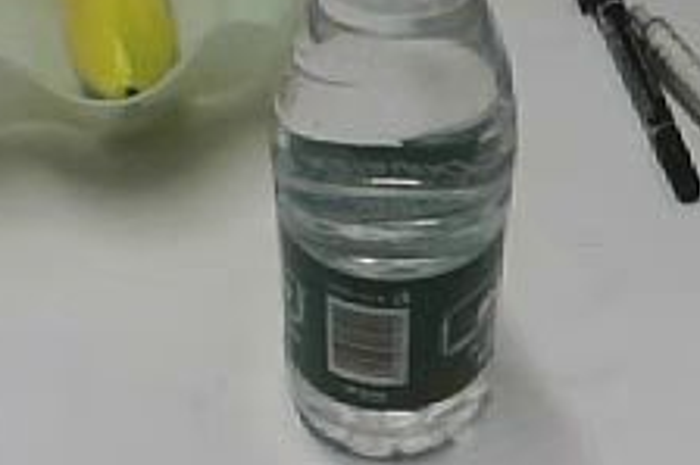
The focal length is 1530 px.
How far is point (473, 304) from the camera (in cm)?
38.4
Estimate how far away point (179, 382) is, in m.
0.441
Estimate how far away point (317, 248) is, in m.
0.365
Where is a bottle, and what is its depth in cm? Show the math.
Position in the image: (395, 173)
Edges: (276, 141), (517, 141)
Size in the image = 517 - 276 = 241 px
Actual size ~ 5.6 cm
Depth = focal length * actual size / size in the image = 1530 * 5.6 / 241 = 35.6 cm
